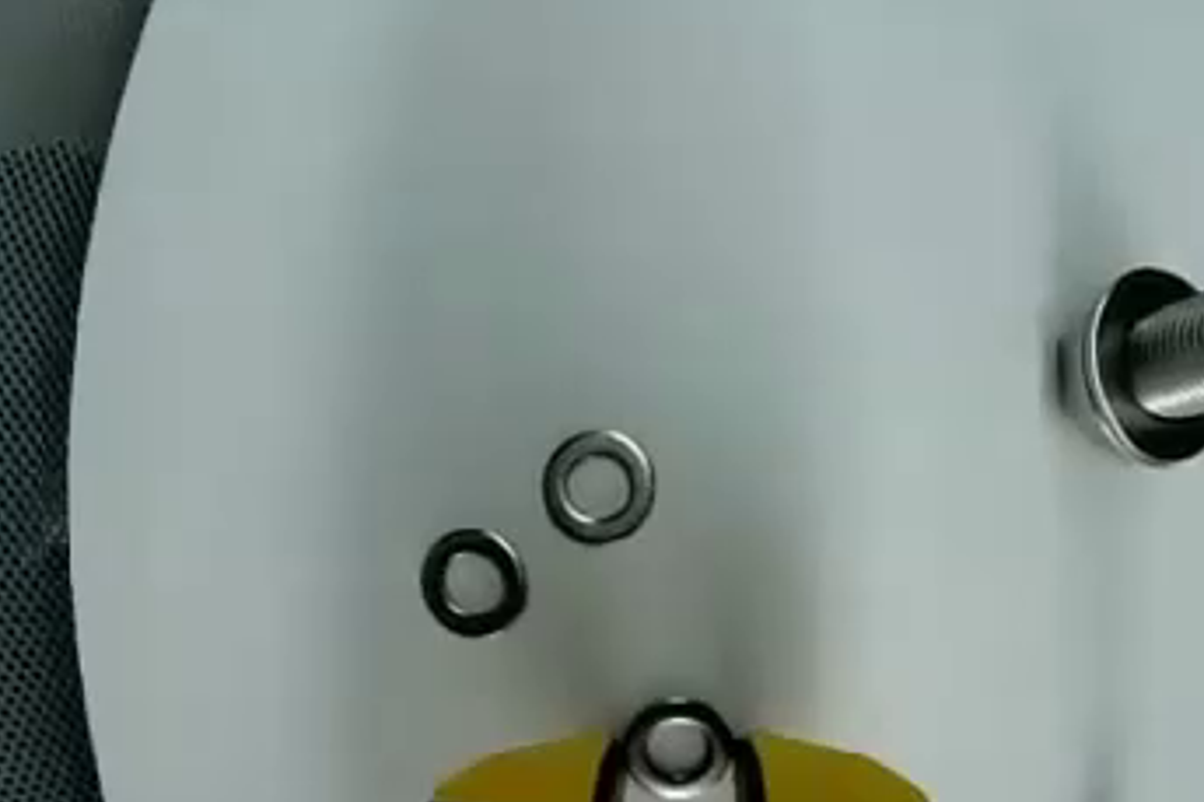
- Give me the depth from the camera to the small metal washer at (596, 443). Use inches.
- Its depth is about 5.0 in.
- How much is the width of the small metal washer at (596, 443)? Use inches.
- I'd say 0.7 in.
